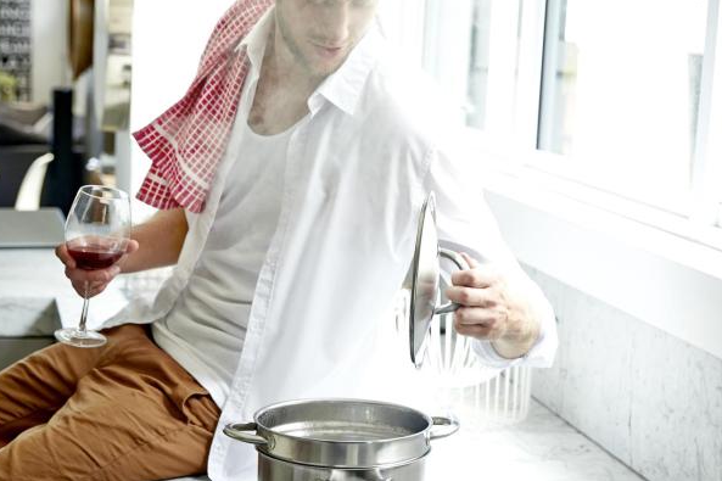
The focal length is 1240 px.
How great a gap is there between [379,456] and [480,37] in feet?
6.40

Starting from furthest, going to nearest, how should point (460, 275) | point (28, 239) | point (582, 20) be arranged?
point (28, 239) → point (582, 20) → point (460, 275)

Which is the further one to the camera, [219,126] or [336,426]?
[219,126]

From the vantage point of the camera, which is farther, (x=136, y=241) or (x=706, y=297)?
(x=136, y=241)

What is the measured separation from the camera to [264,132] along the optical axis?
1944 millimetres

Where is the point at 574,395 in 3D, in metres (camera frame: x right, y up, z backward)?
(0.39, -0.28, -2.28)

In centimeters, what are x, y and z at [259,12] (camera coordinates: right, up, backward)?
(-17, 39, -212)

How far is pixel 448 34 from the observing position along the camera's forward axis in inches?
131

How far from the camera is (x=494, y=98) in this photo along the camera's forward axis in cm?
291

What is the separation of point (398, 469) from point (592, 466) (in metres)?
0.71

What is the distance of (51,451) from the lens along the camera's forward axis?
5.78ft

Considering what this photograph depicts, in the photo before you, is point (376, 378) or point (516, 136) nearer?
point (376, 378)

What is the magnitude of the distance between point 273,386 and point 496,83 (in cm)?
130

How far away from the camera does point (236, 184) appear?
194 cm

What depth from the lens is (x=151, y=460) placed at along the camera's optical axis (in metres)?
1.81

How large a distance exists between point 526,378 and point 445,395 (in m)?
0.23

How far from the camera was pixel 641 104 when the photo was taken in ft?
7.40

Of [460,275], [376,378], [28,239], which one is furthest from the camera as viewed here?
[28,239]

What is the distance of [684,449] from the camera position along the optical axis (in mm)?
1870

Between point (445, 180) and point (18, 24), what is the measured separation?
12.3 metres

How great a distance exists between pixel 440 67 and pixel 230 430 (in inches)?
79.4

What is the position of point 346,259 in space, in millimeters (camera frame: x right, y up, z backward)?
(-22, -29, -1839)

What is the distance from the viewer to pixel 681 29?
2.12m
